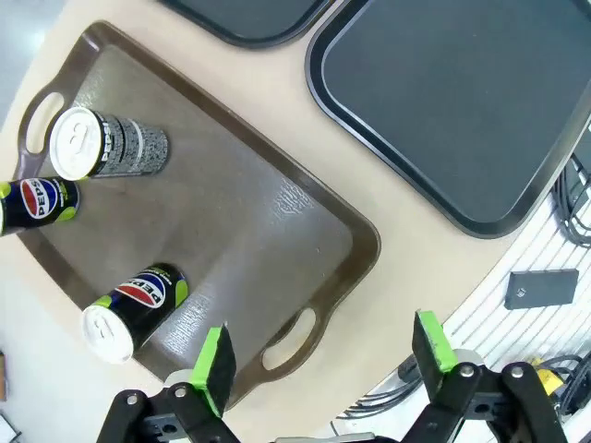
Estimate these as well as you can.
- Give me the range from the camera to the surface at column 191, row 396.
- About 10.6 cm.
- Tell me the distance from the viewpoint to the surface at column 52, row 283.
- About 36.0 cm.
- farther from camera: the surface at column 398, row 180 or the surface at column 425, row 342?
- The surface at column 398, row 180.
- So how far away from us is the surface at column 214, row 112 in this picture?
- About 29.4 cm.
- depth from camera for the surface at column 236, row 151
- About 30.1 cm.
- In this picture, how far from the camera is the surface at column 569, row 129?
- About 26.2 cm.
